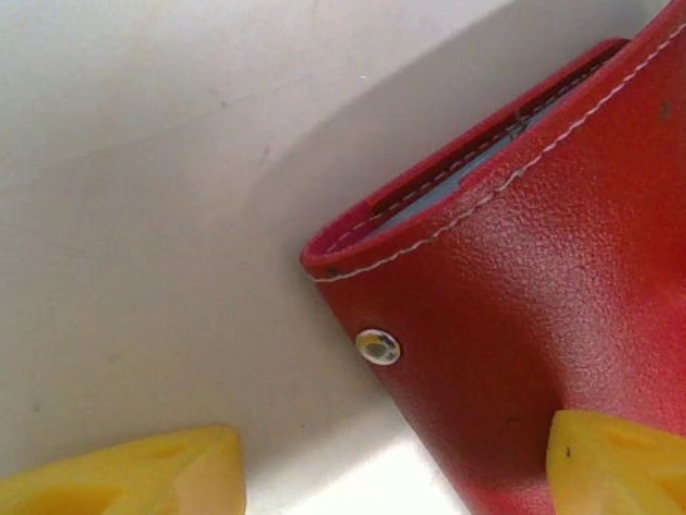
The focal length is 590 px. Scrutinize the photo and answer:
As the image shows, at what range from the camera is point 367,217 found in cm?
8.9

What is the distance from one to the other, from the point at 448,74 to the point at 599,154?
0.085 ft

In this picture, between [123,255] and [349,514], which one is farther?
[349,514]

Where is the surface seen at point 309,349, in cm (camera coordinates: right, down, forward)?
(-0.5, 1.4, 9.4)

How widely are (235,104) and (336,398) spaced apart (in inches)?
1.95

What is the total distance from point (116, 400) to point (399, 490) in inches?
2.08

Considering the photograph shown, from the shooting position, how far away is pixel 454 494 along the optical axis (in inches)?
4.49

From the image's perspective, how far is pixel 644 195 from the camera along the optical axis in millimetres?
88

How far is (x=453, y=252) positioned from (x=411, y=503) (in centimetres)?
5.6

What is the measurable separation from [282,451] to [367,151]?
0.05 m

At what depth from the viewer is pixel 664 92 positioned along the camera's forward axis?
8.5 centimetres

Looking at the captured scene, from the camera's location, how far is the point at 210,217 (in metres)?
0.08

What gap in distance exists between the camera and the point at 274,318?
90 mm

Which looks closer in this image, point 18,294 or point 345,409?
point 18,294

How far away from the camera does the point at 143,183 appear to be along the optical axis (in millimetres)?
78

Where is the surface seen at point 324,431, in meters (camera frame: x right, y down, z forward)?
(-0.003, 0.029, 0.099)

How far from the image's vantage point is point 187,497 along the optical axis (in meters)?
0.08

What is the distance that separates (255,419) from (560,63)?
0.253 feet

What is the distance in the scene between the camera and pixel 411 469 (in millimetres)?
108

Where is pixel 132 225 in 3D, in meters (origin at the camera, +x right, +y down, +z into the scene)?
(-0.027, -0.004, 0.079)
